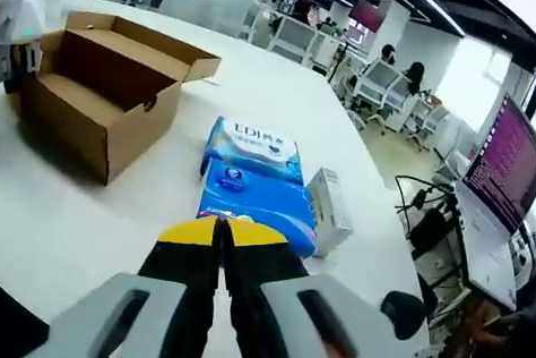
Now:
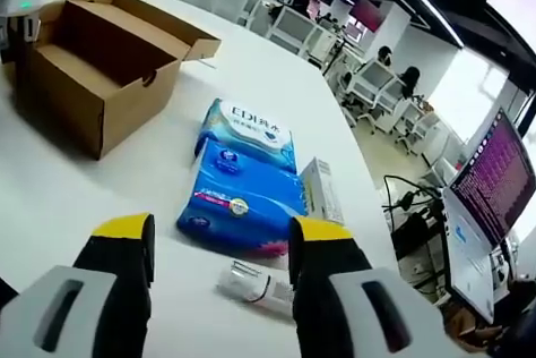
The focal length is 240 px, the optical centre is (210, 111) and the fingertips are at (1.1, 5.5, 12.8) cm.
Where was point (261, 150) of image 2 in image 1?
[266, 164]
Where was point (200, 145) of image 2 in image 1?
[205, 164]
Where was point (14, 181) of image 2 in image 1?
[27, 208]
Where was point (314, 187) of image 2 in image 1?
[323, 197]
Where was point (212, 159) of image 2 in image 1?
[216, 177]
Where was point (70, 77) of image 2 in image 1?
[73, 107]
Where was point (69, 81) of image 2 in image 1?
[72, 110]
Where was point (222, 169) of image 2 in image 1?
[227, 187]
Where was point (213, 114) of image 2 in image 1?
[216, 133]
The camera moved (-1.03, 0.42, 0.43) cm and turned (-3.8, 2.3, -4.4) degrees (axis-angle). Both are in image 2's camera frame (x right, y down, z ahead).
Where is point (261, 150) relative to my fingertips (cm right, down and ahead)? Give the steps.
Same point in image 1: (266, 164)
Lens distortion: small
Without the rotation = (266, 164) rotated by (3.8, -2.3, 4.4) degrees = (252, 151)
Shift in x = 252 - 261 = -9 px, too small to triangulate
Depth by eye ~ 29.4 cm
Right of the camera ~ 6.4 cm
Down from the camera ~ 4.9 cm
Offset = (right, down, depth) - fingertips = (6.4, 4.9, 29.4) - (1.1, 5.5, 12.8) = (5.3, -0.6, 16.6) cm
Between the fingers? no
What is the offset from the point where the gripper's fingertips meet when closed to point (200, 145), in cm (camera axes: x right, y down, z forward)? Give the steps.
Same point in image 1: (205, 164)
Lens distortion: small
Without the rotation = (205, 164) rotated by (3.8, -2.3, 4.4) degrees = (192, 147)
Shift in x = 192 - 200 = -8 px, too small to triangulate
Depth by eye ~ 30.1 cm
Right of the camera = (x - centre x) * depth / focal length = (200 - 210) * 30.1 / 240 = -1.3 cm
Down from the camera = (y - centre y) * depth / focal length = (145 - 111) * 30.1 / 240 = 4.3 cm
Offset = (right, down, depth) - fingertips = (-1.3, 4.3, 30.1) - (1.1, 5.5, 12.8) = (-2.4, -1.2, 17.3) cm
Between the fingers? no
